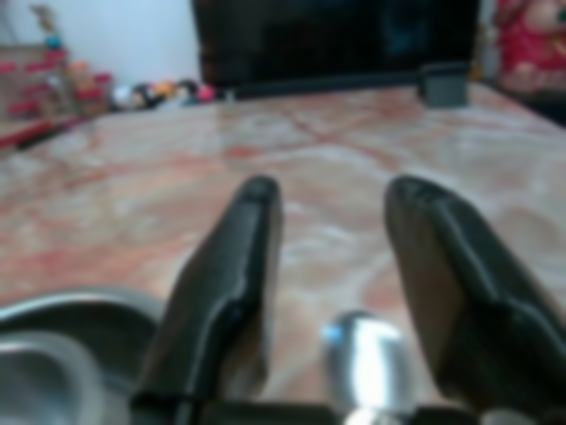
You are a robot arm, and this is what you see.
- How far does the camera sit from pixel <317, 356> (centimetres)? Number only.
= 17.7
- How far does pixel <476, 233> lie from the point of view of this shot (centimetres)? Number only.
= 6.5
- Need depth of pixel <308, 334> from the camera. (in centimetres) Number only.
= 19.1
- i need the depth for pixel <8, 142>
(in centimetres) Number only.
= 80.4
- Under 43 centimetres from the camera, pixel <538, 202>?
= Yes.
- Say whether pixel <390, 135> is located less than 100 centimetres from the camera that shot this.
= Yes.
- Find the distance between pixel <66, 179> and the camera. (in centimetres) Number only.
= 47.7
